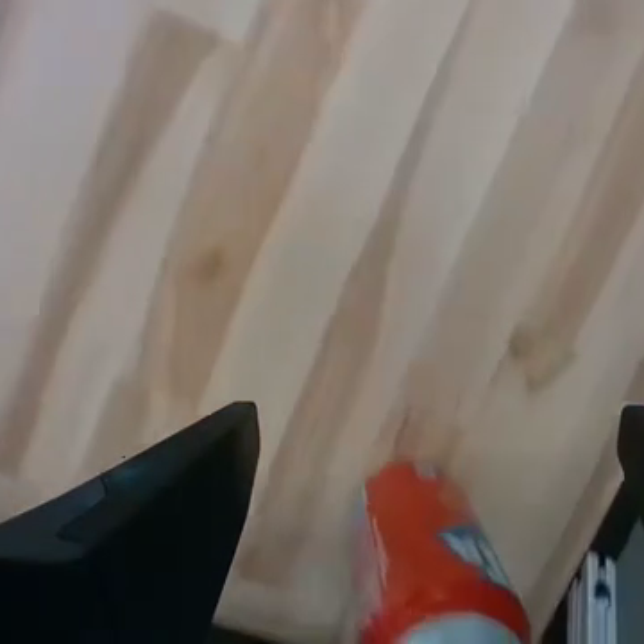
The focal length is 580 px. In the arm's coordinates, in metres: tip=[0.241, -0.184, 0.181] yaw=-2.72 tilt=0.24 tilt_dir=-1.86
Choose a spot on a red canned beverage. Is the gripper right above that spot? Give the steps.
Red canned beverage: pixel (437, 593)
Going straight down, the gripper lands at: (351, 303)
Gap right in the picture ≈ 0.019 m
Gap up in the picture ≈ -0.087 m
Picture right, in the arm's axes = (cos(yaw), sin(yaw)) = (cos(-2.72), sin(-2.72)) = (-0.912, -0.409)
Picture up, in the arm's axes = (-sin(yaw), cos(yaw)) = (0.409, -0.912)
Move = gap right · picture right + gap up · picture up = 0.019 · (-0.912, -0.409) + (-0.087) · (0.409, -0.912) = (-0.053, 0.072) m
Goal = tip + move = (0.241, -0.184) + (-0.053, 0.072) = (0.188, -0.112) m
Distance to move = √((-0.053)² + 0.072²) = 0.089 m
Lined up (within 0.02 m)? 0.089 ≥ 0.02, so no
